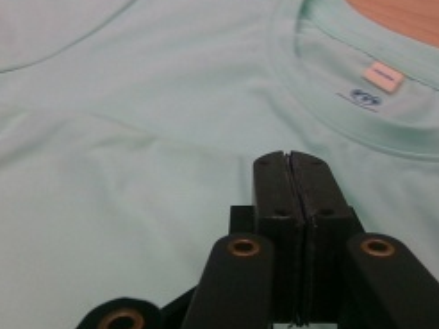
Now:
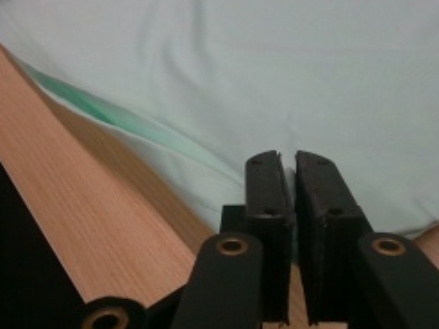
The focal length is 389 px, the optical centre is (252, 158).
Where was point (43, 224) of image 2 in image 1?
out of view
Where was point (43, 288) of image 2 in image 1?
out of view
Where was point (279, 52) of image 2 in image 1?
out of view
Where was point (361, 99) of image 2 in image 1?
out of view
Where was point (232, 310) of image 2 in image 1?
on the gripper
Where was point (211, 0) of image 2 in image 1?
out of view
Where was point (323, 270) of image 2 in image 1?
on the gripper
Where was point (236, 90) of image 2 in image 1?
out of view
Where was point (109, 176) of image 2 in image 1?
out of view
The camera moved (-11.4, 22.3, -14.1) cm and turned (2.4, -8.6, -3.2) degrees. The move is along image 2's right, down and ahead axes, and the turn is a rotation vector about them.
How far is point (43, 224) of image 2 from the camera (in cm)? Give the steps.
Same point in image 1: out of view, so can't triangulate
Depth by eye ≈ 17.3 cm
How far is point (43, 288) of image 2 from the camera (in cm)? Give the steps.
Same point in image 1: out of view, so can't triangulate
Depth by eye ≈ 19.4 cm
